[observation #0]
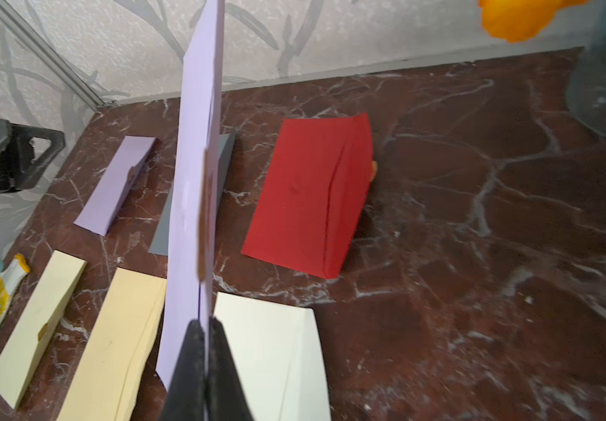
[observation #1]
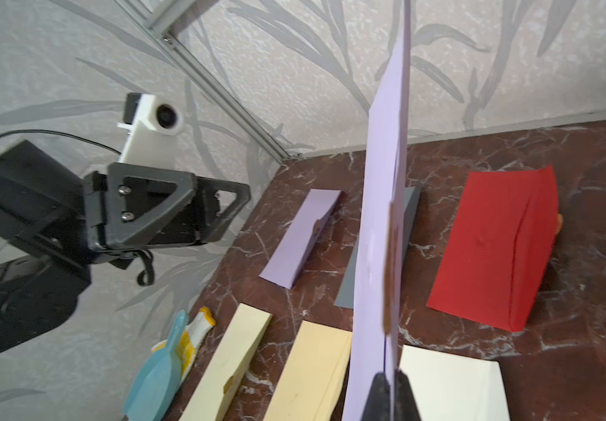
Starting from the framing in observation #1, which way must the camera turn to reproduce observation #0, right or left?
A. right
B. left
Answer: A. right
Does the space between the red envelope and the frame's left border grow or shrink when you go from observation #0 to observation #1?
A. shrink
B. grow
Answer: B. grow
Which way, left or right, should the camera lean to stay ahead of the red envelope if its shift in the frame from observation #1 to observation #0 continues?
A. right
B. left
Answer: B. left
